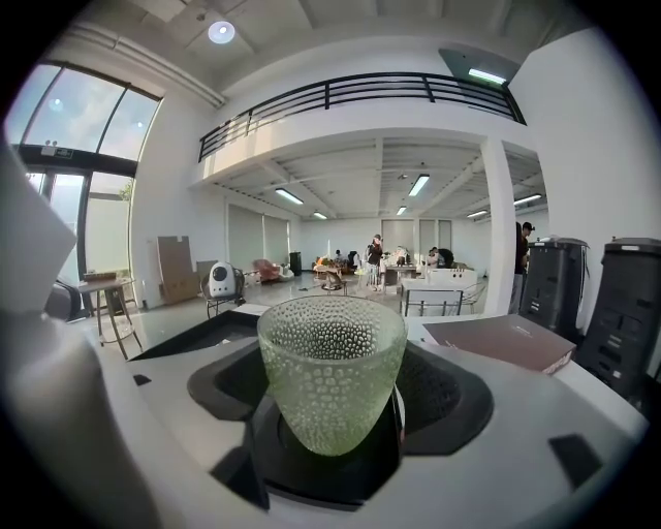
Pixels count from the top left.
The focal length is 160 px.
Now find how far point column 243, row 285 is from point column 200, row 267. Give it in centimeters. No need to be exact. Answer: approximately 226 centimeters
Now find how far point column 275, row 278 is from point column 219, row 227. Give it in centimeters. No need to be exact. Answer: approximately 241 centimeters
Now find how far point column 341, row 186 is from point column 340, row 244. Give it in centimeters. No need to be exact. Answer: approximately 254 centimeters
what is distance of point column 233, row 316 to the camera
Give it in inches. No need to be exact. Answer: approximately 11 inches
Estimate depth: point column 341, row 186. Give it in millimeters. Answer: approximately 3716 millimeters
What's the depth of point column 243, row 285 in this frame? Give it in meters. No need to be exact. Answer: approximately 1.74 meters
